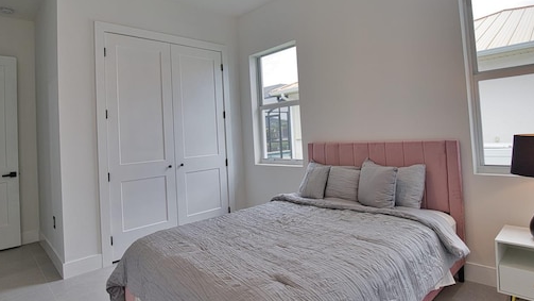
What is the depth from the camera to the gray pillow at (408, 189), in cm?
253.1
